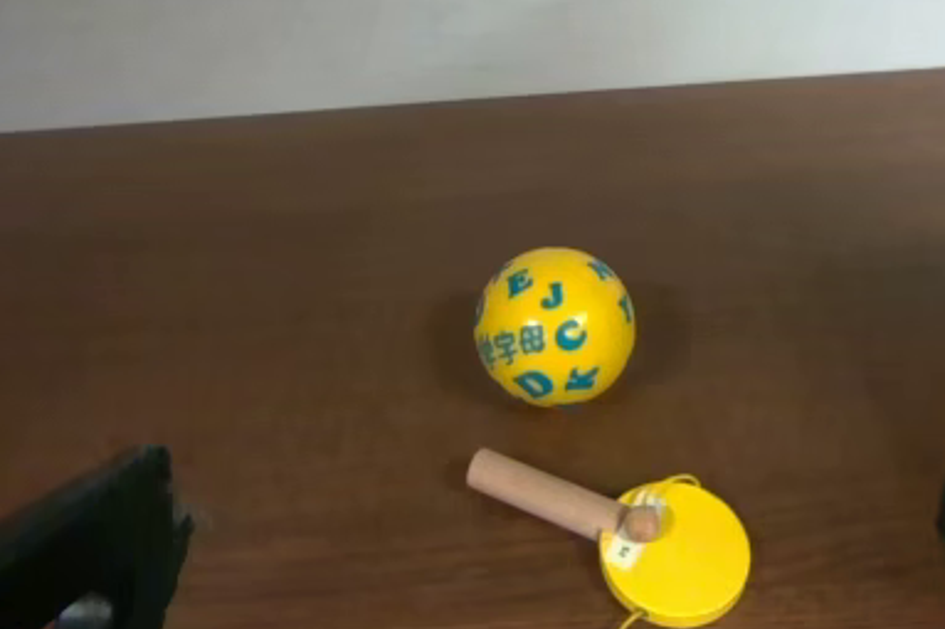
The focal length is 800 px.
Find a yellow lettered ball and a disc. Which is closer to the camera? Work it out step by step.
Yellow lettered ball: pixel (553, 316), depth ≈ 30.2 cm
Disc: pixel (679, 575), depth ≈ 25.6 cm
Comparison: 25.6 < 30.2
Answer: disc
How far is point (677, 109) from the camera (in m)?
0.592
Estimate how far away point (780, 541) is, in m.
0.275
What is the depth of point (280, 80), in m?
0.617
